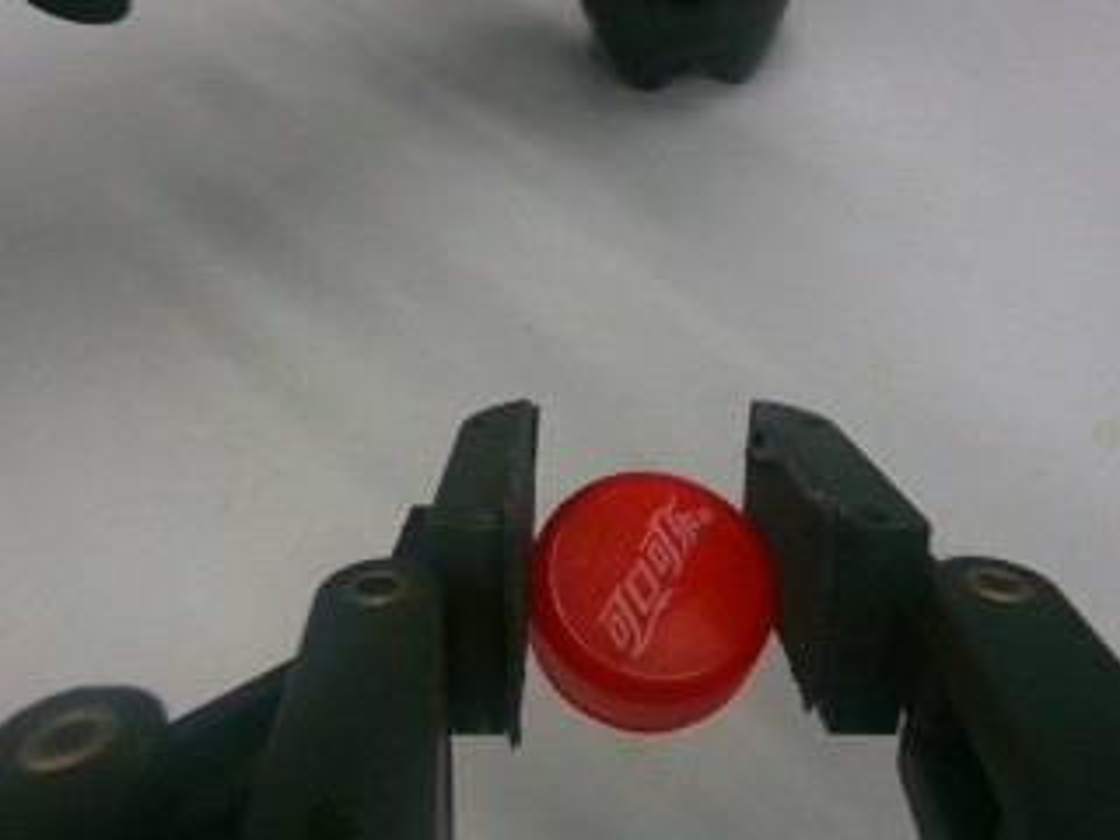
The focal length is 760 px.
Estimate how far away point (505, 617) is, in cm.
7.5
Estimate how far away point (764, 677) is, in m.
0.148
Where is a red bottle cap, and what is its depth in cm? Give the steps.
Pixel: (649, 596)
Edge pixels: (589, 715), (704, 487)
Size in pixels = √((704 - 589)² + (715 - 487)²) = 255 px
Physical size ≈ 2.9 cm
Distance from the camera = focal length · physical size / size in pixels = 760 · 2.9 / 255 = 8.6 cm
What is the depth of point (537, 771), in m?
0.145
